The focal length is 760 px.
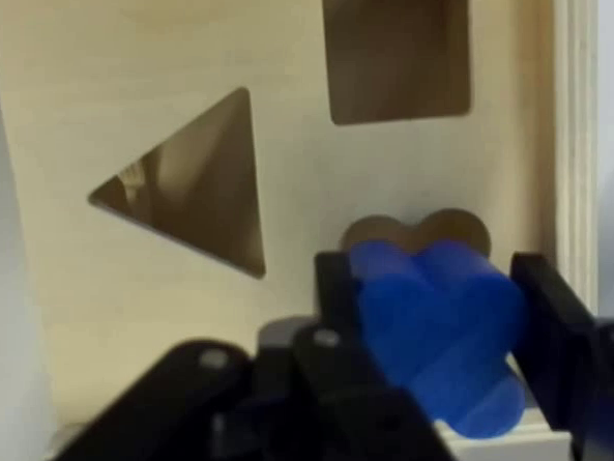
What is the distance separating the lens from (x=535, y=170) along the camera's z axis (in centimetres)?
18.7

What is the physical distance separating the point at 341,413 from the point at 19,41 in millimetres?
121

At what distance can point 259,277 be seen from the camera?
0.624ft

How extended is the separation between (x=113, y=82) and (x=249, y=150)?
0.035m

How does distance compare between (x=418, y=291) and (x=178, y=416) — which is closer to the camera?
(x=178, y=416)

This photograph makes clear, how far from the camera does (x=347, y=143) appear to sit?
18.3 cm

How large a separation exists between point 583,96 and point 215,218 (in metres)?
0.091

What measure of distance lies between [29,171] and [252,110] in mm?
55

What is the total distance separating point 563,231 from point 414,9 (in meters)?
0.064

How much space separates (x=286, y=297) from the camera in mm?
192

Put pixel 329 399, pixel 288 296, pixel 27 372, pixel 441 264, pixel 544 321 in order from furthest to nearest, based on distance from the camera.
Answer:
pixel 27 372 > pixel 288 296 > pixel 441 264 > pixel 544 321 > pixel 329 399

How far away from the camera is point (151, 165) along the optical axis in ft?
0.595

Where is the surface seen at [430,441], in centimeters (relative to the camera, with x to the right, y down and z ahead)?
(1.5, 2.6, 9.5)

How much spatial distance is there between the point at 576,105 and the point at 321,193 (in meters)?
0.063

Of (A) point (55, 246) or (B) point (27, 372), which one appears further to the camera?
(B) point (27, 372)

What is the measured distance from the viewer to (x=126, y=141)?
17.9 cm

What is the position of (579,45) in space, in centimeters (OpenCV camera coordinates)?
(6.2, -4.2, 17.3)

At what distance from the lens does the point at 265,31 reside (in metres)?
0.174

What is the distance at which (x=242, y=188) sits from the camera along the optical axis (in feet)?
0.605

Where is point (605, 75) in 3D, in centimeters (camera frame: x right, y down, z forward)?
(12.1, -6.3, 31.1)

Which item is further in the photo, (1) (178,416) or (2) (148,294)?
(2) (148,294)

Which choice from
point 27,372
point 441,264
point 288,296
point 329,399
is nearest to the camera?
point 329,399

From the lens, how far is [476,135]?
7.25 inches
